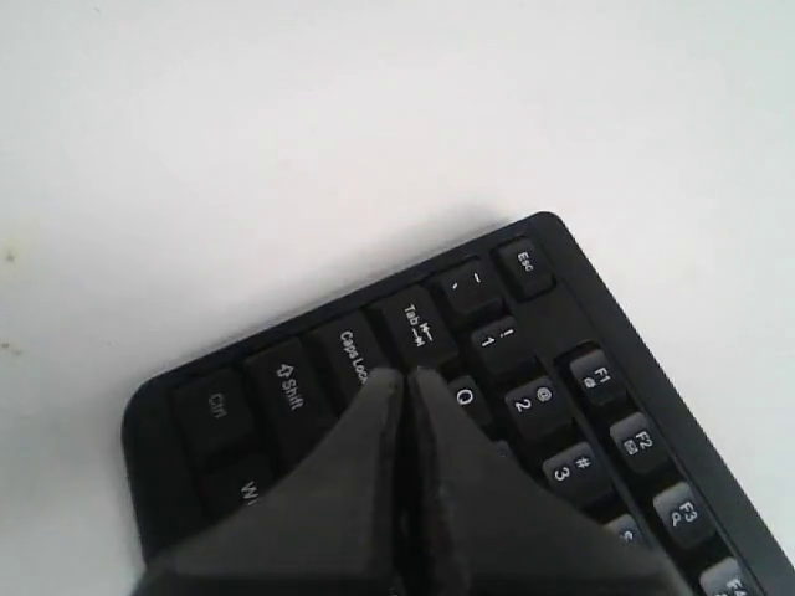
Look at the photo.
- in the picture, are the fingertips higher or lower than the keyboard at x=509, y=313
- Lower.
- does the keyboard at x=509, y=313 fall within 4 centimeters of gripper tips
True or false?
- False.
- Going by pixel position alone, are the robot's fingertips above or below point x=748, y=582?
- Above.
